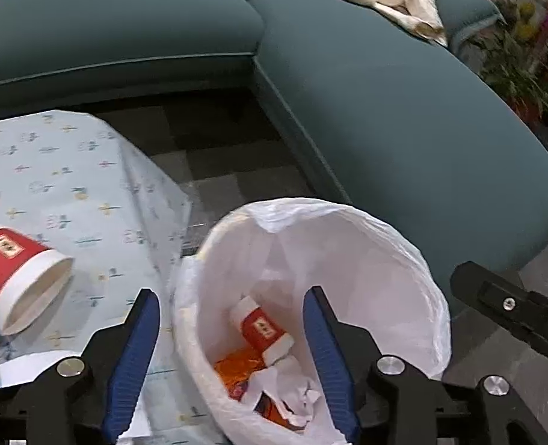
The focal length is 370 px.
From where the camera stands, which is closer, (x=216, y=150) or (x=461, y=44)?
(x=216, y=150)

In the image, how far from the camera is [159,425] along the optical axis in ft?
0.77

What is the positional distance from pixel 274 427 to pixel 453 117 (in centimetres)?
74.2

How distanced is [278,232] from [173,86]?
2.169ft

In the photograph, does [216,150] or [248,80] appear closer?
[248,80]

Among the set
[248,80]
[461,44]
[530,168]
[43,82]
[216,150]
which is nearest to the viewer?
[43,82]

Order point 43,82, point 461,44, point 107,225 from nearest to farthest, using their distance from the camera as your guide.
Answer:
point 107,225, point 43,82, point 461,44

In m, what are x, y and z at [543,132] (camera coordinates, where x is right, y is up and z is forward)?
(2.104, 0.633, 2.238)

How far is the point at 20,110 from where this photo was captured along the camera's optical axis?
2.212 feet

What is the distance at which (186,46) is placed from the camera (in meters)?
0.77

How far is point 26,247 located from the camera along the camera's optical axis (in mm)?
250

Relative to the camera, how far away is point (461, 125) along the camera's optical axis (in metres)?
0.73

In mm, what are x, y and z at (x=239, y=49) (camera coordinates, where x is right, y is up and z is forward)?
(-76, 421, 834)

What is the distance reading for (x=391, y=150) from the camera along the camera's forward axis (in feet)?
2.03

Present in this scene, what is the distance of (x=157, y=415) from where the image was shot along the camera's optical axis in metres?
0.24

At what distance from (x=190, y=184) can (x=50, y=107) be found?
419mm

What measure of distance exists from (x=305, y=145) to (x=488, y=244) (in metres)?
0.41

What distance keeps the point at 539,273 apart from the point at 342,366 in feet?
5.00

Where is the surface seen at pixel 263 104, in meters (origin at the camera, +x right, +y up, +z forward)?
(-0.023, 0.303, 0.924)

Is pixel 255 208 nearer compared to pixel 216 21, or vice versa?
pixel 255 208

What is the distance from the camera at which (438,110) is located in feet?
2.40

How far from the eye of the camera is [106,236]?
31.6 cm

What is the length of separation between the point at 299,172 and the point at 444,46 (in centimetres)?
72.4
